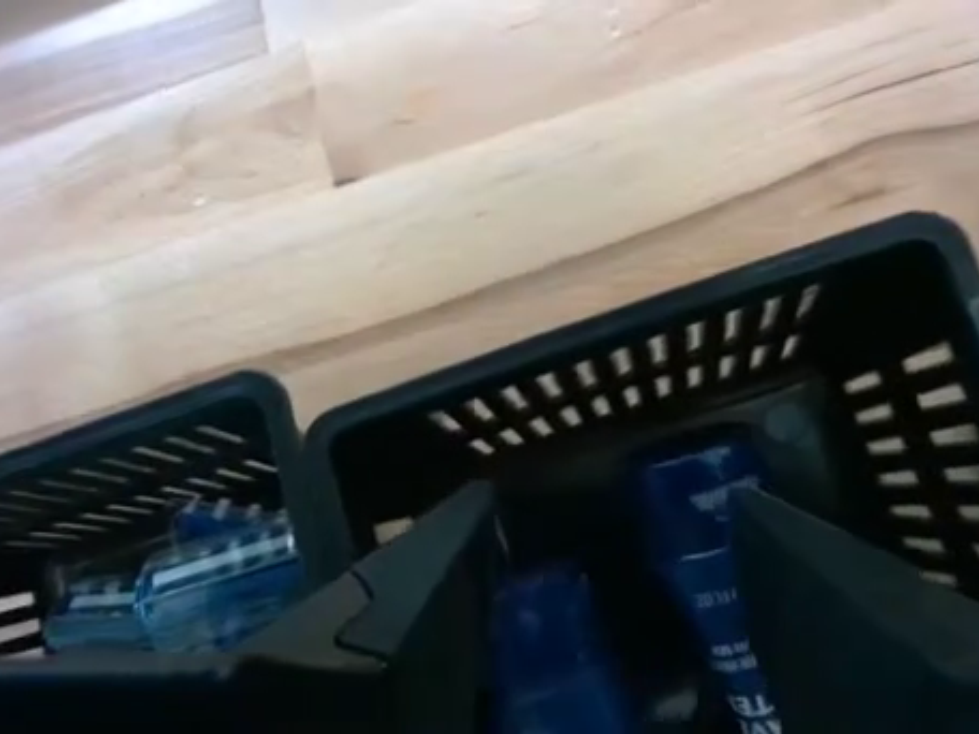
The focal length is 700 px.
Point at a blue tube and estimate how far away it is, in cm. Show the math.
Pixel: (559, 698)
Opposite edges: (496, 702), (607, 666)
Apparent size = √((607 - 496)² + (702 - 666)²) = 117 px
Real size ≈ 2.2 cm
Depth = focal length · real size / apparent size = 700 · 2.2 / 117 = 13.2 cm
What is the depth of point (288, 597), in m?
0.143
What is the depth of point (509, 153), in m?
0.177
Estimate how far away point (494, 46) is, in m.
0.180
